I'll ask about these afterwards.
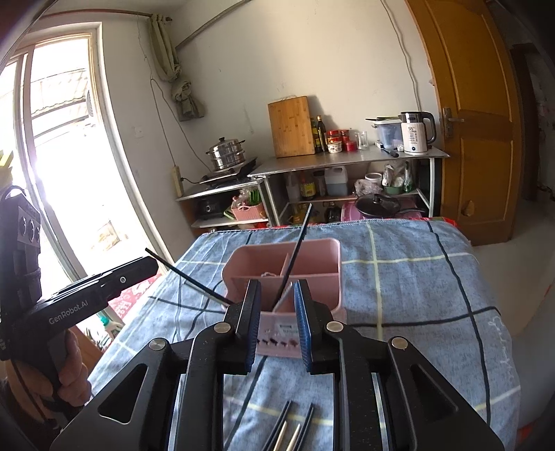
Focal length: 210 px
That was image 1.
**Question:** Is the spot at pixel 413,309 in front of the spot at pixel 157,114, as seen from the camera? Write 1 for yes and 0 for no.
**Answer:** 1

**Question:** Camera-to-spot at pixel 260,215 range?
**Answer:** 4.6 ft.

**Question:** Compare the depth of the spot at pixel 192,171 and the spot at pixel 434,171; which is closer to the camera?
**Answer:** The spot at pixel 434,171.

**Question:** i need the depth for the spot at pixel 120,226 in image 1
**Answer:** Roughly 10.2 ft.

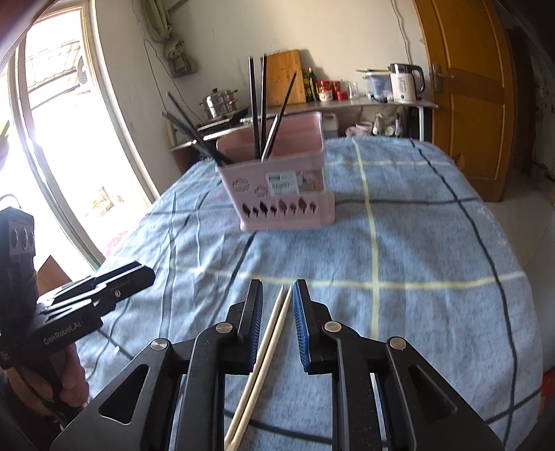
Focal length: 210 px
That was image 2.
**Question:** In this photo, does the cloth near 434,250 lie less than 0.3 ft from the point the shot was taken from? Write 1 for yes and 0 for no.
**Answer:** 0

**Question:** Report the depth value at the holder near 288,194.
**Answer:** The camera is 0.9 ft from the holder near 288,194.

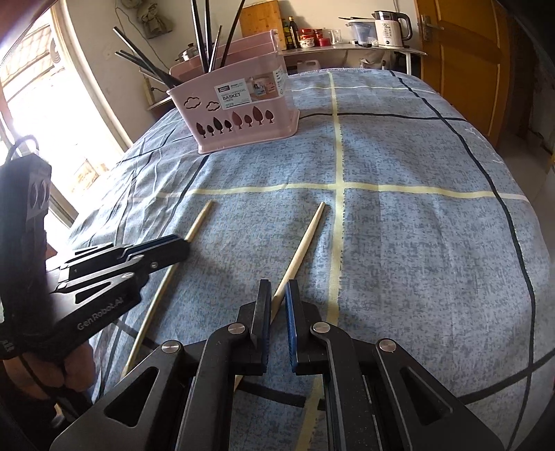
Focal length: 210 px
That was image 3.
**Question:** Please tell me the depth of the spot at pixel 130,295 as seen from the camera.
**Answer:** It's about 0.3 ft away.

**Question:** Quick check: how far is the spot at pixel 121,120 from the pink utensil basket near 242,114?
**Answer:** That's roughly 4.7 ft.

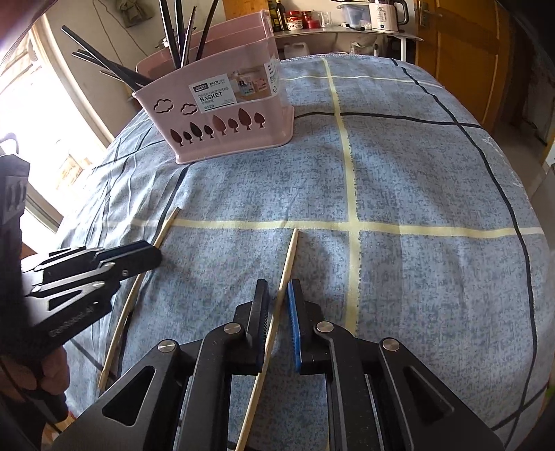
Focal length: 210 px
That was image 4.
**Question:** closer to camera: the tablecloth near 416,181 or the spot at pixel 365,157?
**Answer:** The tablecloth near 416,181 is closest.

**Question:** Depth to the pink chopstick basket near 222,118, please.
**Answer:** Maybe 0.6 ft.

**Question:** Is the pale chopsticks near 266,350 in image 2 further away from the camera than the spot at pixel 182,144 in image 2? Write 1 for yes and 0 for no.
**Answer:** 0

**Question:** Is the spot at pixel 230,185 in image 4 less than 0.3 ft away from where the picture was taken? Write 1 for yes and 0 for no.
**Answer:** 0

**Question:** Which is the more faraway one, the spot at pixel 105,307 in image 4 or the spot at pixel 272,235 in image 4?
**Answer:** I think the spot at pixel 272,235 in image 4.

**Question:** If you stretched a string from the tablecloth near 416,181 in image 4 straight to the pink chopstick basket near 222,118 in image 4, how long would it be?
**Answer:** I get 0.6 ft.

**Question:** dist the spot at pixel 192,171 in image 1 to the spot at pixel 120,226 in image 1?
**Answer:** Estimated: 8.6 ft.

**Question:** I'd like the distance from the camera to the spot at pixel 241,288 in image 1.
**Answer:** About 0.9 ft.

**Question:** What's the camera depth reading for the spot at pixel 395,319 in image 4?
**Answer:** That's 0.3 ft.

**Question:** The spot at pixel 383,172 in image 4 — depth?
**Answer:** Depth: 0.5 ft.

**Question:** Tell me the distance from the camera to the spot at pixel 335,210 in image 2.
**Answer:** Approximately 1.0 ft.

